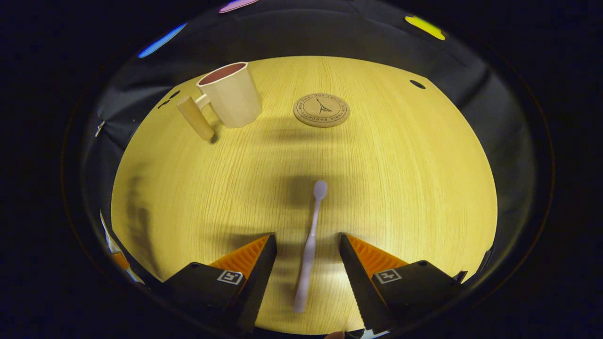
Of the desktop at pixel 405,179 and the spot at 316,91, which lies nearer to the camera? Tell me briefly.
The desktop at pixel 405,179, by the look of it.
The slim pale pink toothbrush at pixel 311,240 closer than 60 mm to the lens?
no
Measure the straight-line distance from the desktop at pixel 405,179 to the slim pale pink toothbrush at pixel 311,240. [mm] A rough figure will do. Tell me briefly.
About 145 mm.
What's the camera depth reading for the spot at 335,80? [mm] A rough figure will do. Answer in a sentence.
The camera is 260 mm from the spot at 335,80.
